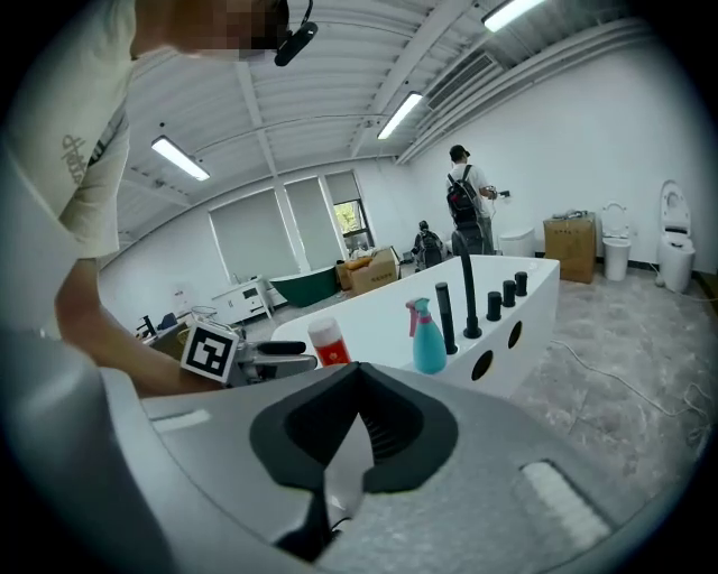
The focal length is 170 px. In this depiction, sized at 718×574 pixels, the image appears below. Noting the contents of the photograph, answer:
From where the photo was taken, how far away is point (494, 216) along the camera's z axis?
92.58 inches

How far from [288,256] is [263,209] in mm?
1142

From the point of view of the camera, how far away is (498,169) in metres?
1.916

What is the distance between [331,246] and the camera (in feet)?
11.838

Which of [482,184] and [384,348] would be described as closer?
[384,348]

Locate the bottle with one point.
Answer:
[329,341]

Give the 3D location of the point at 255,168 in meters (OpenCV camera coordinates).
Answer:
(-1.977, -2.216, 2.551)

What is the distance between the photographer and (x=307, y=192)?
327.1 cm

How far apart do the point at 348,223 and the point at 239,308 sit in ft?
9.423

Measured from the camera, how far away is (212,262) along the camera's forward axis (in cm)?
292.3

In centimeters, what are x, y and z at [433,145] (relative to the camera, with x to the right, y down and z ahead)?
(151.1, -288.9, 275.1)

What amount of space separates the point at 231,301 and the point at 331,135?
11.368 feet

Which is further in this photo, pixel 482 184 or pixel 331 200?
pixel 331 200

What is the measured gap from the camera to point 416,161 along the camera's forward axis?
3.387 metres

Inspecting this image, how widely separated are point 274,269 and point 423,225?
10.100ft

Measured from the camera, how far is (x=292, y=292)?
2.854 metres

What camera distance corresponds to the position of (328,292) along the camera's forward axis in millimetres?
3094

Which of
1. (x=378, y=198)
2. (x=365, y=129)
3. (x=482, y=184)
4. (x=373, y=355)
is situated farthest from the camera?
(x=378, y=198)
